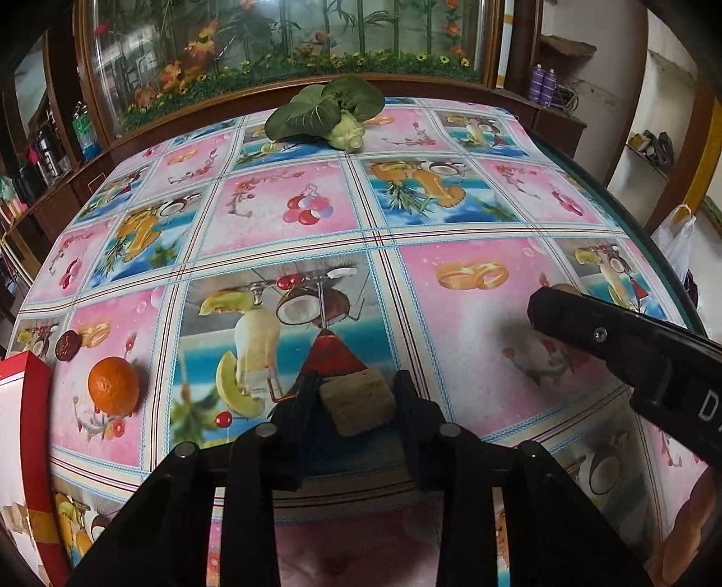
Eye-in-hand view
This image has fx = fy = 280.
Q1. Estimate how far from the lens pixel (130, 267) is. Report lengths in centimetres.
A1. Approx. 18.3 cm

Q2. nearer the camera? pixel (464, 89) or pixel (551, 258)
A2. Pixel (551, 258)

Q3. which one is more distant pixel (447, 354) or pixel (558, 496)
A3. Pixel (447, 354)

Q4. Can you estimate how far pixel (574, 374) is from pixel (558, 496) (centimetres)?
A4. Approx. 11.4 cm

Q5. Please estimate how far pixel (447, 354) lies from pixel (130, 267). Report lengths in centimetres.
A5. Approx. 25.9 cm

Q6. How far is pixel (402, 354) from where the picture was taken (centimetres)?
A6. Approx. 13.9 cm

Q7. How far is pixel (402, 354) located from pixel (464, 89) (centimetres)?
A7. Approx. 132.4 cm

